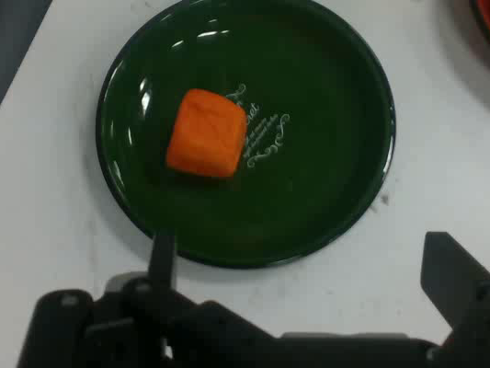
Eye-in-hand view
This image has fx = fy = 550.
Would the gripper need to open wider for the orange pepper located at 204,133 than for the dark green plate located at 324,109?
no
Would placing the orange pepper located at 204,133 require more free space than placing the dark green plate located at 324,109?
no
